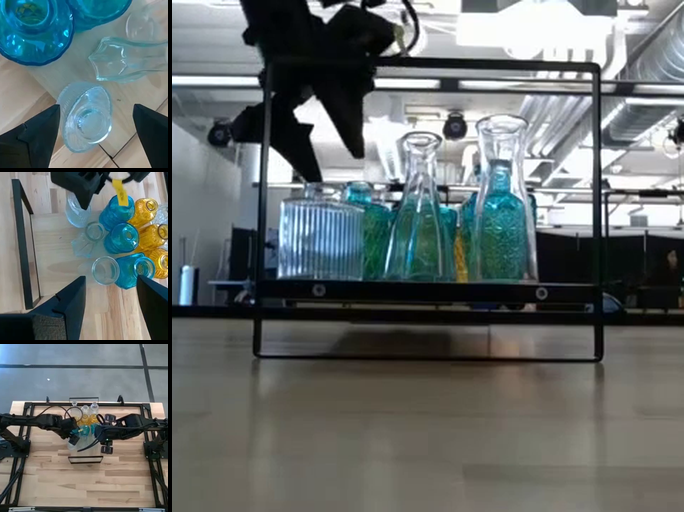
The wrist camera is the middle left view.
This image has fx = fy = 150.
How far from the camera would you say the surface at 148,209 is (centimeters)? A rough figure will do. Around 33 centimeters.
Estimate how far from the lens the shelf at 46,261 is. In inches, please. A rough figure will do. Around 15 inches.
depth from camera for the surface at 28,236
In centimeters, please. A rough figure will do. Around 39 centimeters.
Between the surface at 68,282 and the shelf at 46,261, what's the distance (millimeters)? Around 74 millimeters.
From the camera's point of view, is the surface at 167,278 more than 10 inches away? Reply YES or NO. YES.
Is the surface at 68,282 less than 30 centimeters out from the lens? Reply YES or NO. NO.
